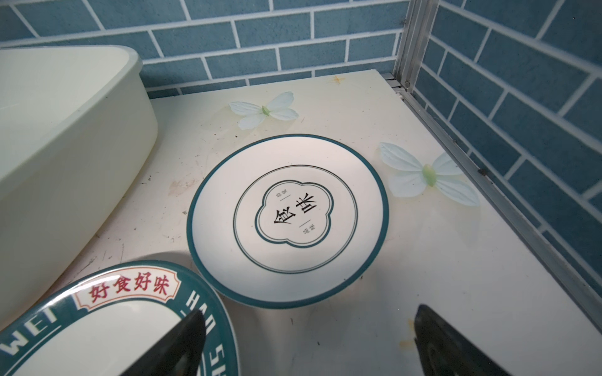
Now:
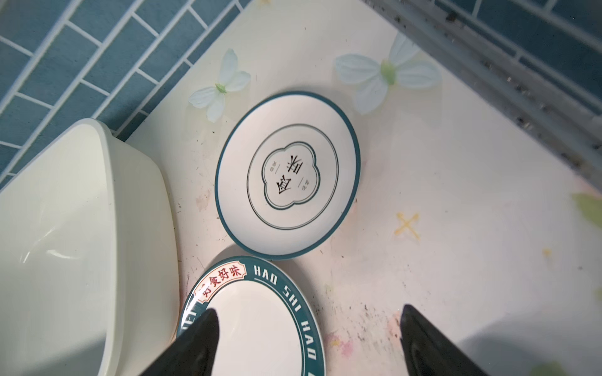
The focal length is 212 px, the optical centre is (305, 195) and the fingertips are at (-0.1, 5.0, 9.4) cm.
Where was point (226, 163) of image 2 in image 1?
[231, 166]
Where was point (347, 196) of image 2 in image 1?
[356, 265]
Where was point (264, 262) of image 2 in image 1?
[211, 293]
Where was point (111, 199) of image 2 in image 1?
[85, 108]
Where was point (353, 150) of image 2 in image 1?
[380, 222]
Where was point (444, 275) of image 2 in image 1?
out of view
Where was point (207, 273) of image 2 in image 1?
[122, 267]
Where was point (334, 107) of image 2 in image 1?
[374, 175]
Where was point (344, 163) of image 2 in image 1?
[363, 230]
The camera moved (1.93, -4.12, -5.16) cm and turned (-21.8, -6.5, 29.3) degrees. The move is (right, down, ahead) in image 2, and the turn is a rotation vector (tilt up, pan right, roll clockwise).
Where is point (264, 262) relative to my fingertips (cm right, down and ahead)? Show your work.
Same point in image 1: (211, 293)
Lens distortion: small
Corrected for the turn = (211, 293) rotated by (21.8, 6.5, -29.3) degrees = (279, 230)
Shift in y = 230 - 262 = -32 px
Pixels from centre = 230 - 195 = 35 px
Depth = (focal length * move down - pixels from centre * move ahead) / shift = (212 * (-4.12) - 35 * (-5.16)) / (-32) = (-873.44 - (-180.6)) / (-32) = -692.84 / (-32) = 21.7 cm
Right of the camera ~ -4.1 cm
Down from the camera ~ 6.4 cm
From the fingertips = (right, down, depth) - fingertips = (-4.1, 6.4, 21.7) - (-0.1, 5.0, 9.4) = (-4.0, 1.4, 12.3) cm
Between the fingers? no
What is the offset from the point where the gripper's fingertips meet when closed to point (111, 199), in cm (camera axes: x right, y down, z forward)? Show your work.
Same point in image 1: (85, 108)
Lens distortion: small, but non-square pixels can throw off triangulation
Depth ~ 22.1 cm
Right of the camera = (x - centre x) * depth / focal length = (111 - 305) * 22.1 / 212 = -20.2 cm
Down from the camera = (y - centre y) * depth / focal length = (199 - 195) * 22.1 / 212 = 0.4 cm
From the fingertips = (right, down, depth) - fingertips = (-20.2, 0.4, 22.1) - (-0.1, 5.0, 9.4) = (-20.1, -4.6, 12.7) cm
Between the fingers? no
